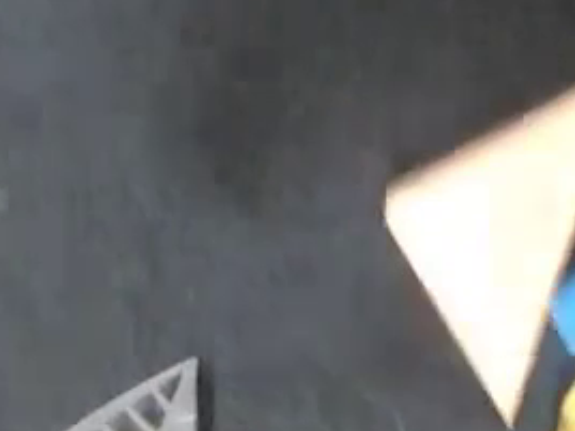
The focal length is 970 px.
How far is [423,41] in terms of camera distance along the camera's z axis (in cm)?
13.1

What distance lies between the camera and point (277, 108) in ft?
0.446

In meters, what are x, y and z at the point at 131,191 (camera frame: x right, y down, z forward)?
(-0.023, -0.003, 0.143)

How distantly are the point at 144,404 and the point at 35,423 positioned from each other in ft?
0.169

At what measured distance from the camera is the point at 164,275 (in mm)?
145

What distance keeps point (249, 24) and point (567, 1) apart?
0.136 ft

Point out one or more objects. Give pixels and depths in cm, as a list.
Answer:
- tan triangle (507, 224): 13.5 cm

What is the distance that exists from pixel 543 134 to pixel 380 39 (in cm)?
2.5

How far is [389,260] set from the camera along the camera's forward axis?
0.456 ft

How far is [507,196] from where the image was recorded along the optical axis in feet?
0.439

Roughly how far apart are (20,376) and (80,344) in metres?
0.012

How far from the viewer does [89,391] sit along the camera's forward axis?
15.3cm

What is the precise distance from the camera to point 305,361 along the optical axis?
0.478ft

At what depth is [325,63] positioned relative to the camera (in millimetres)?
133

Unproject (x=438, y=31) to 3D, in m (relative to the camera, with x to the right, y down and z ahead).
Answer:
(0.020, -0.024, 0.130)
